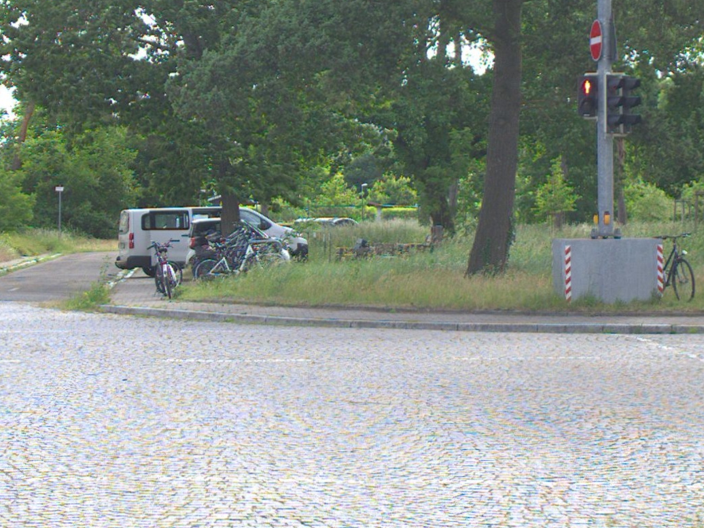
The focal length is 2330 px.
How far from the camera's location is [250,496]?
41.3 ft

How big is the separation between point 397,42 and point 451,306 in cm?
525

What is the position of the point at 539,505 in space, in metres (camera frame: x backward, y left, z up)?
(-12.52, -1.00, -1.28)

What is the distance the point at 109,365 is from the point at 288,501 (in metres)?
11.2

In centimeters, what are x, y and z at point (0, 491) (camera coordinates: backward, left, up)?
(-1287, 195, -126)

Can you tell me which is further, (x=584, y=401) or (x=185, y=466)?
(x=584, y=401)

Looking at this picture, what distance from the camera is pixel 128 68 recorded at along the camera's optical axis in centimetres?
5330

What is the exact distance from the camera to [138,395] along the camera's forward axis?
64.1ft

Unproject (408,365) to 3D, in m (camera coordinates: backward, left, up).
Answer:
(-23.70, -0.58, -1.02)

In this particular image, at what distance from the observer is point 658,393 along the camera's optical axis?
789 inches

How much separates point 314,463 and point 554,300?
20132mm

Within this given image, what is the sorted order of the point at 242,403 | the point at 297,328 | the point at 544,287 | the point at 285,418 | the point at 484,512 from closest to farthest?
the point at 484,512 < the point at 285,418 < the point at 242,403 < the point at 297,328 < the point at 544,287

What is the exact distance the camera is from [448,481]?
531 inches

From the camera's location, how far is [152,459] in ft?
47.3

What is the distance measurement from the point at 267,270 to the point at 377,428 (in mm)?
29720

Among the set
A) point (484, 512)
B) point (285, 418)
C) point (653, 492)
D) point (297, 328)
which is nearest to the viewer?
point (484, 512)

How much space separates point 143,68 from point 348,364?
30.4 meters

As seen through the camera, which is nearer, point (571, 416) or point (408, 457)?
point (408, 457)

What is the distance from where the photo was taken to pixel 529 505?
12.6 metres

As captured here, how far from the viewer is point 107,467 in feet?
45.9

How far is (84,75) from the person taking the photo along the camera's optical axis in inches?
2084

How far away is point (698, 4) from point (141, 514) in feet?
106
